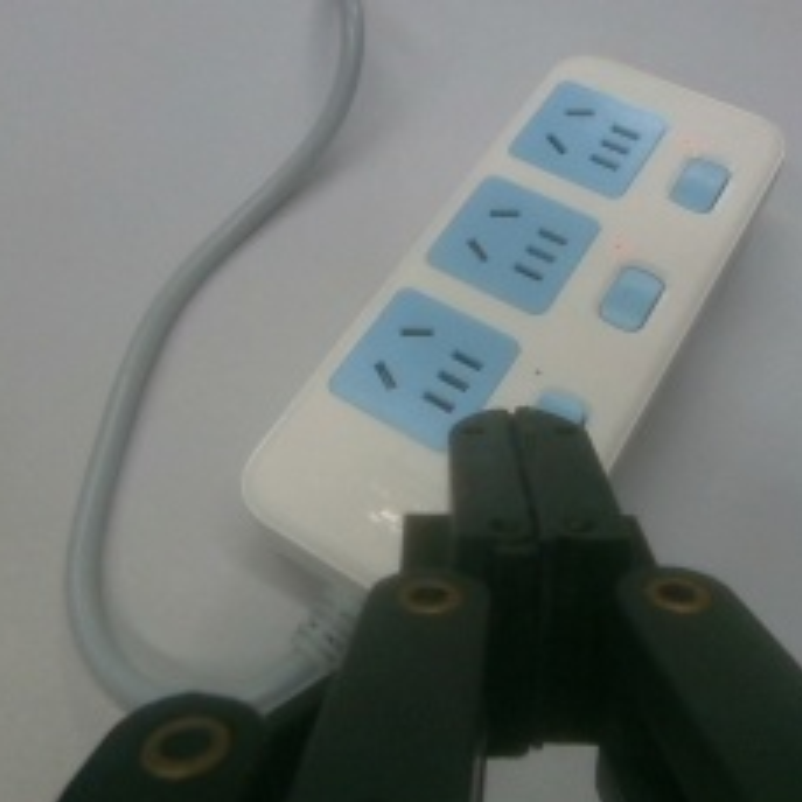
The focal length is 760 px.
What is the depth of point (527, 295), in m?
0.18
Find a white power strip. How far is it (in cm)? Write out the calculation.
Location: (527, 264)
Edge pixels: (414, 250), (635, 421)
Apparent size = √((635 − 414)² + (421 − 250)²) = 279 px
Real size ≈ 7.0 cm
Depth = focal length × real size ÷ apparent size = 760 × 7.0 ÷ 279 = 19.1 cm
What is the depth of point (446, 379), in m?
0.18
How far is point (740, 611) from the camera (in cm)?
7.0
